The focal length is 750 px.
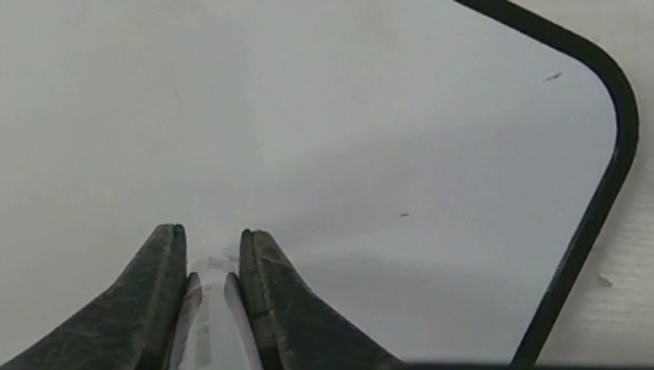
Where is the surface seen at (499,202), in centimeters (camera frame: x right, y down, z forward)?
(4.1, 0.4, 18.6)

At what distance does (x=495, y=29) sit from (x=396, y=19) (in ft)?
0.08

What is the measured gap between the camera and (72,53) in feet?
0.56

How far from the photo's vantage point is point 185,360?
85 millimetres

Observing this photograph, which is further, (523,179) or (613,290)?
(613,290)

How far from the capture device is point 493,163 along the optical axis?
185 millimetres

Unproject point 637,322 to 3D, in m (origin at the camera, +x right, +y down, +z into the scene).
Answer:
(0.082, 0.037, 0.213)

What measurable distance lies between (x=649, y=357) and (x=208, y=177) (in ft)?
0.42

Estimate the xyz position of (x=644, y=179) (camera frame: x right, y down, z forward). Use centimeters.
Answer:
(8.6, -0.2, 21.7)

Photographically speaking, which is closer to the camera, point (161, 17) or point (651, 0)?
point (161, 17)

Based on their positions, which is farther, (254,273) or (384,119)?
(384,119)

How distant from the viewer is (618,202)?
21.8cm

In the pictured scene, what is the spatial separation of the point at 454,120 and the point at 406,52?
0.02 metres

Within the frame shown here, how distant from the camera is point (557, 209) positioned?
18.8cm

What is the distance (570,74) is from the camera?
0.19 metres

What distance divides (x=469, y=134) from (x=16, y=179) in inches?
4.31

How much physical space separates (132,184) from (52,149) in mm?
21

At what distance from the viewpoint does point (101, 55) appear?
0.560 feet

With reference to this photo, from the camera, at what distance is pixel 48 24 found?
0.17 metres

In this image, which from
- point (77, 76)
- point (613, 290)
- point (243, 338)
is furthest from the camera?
point (613, 290)

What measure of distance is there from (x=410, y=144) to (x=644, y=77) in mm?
81

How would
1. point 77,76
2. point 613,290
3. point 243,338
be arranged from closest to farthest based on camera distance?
1. point 243,338
2. point 77,76
3. point 613,290

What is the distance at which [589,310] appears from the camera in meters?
0.22
